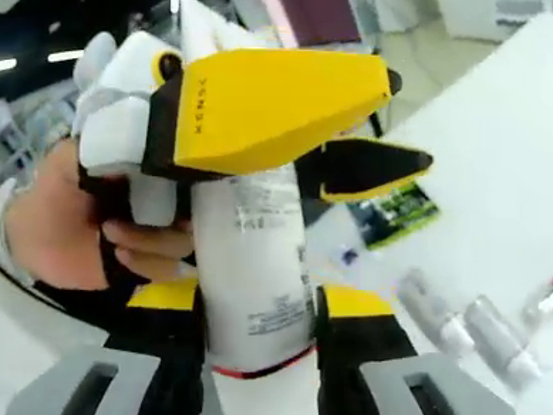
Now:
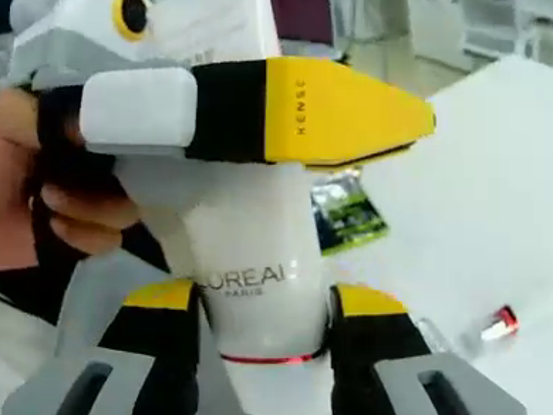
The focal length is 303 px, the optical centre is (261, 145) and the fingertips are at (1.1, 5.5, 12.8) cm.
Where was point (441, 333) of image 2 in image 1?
[498, 309]
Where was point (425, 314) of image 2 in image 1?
[483, 291]
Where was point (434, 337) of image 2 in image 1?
[492, 315]
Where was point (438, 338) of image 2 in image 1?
[495, 316]
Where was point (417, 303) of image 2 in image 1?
[473, 281]
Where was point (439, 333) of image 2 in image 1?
[496, 310]
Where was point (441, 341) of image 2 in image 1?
[498, 318]
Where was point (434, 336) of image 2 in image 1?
[492, 313]
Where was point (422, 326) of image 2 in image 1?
[479, 305]
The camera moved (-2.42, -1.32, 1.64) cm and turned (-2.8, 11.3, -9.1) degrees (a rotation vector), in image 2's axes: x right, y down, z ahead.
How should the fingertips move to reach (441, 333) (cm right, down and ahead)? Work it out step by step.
Match in image 1: (498, 309)
Lens distortion: too large to triangulate
Estimated depth ≈ 24.1 cm
Right of the camera ≈ 19.9 cm
Down from the camera ≈ 20.7 cm
Offset = (right, down, depth) - fingertips = (19.9, 20.7, 24.1) - (1.1, 5.5, 12.8) = (18.8, 15.2, 11.3) cm
Between the fingers? no
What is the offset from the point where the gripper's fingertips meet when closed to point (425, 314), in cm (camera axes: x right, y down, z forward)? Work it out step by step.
Match in image 1: (483, 291)
Lens distortion: too large to triangulate
Estimated depth ≈ 26.8 cm
Right of the camera ≈ 18.8 cm
Down from the camera ≈ 19.3 cm
Offset = (right, down, depth) - fingertips = (18.8, 19.3, 26.8) - (1.1, 5.5, 12.8) = (17.7, 13.8, 14.0) cm
Between the fingers? no
